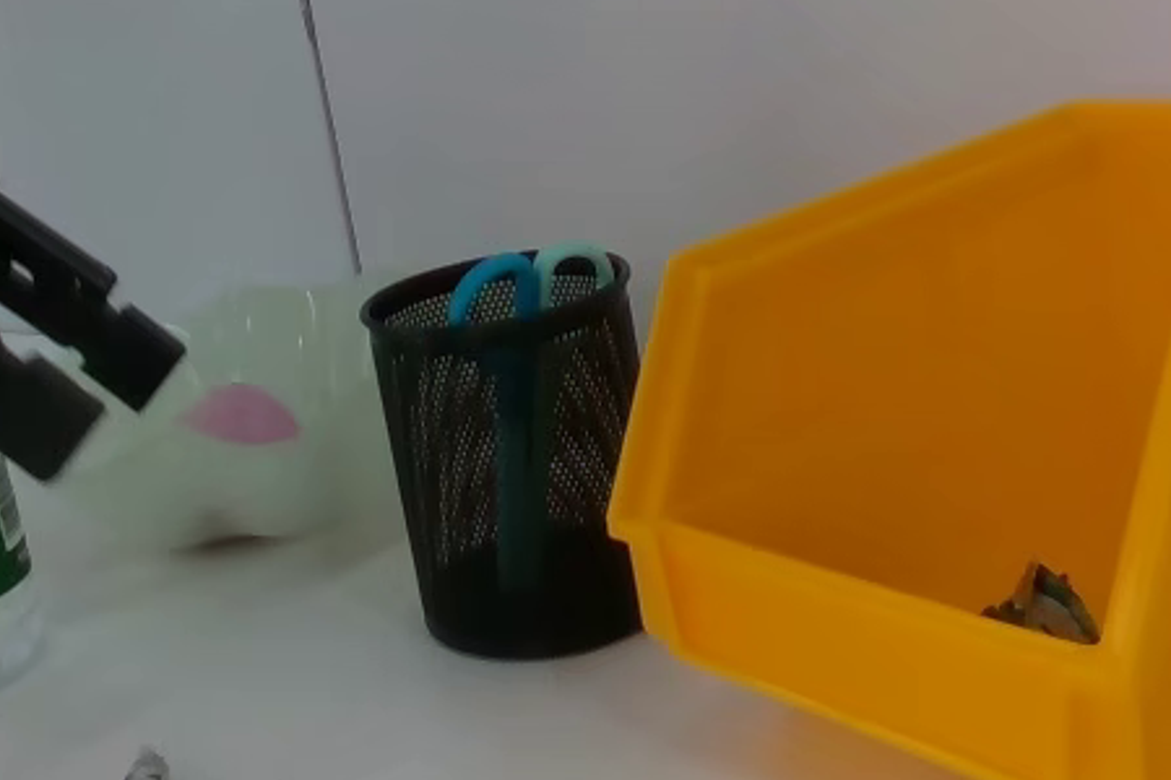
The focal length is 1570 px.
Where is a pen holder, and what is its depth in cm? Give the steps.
Position in the image: (508, 409)
Opposite edges: (495, 288), (533, 656)
Span in pixels = √((533 − 495)² + (656 − 288)²) = 370 px
Real span ≈ 10.8 cm
Depth = focal length × real span / span in pixels = 1570 × 10.8 / 370 = 45.8 cm
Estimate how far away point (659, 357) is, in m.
0.401
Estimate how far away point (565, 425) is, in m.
0.449
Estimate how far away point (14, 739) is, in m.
0.475
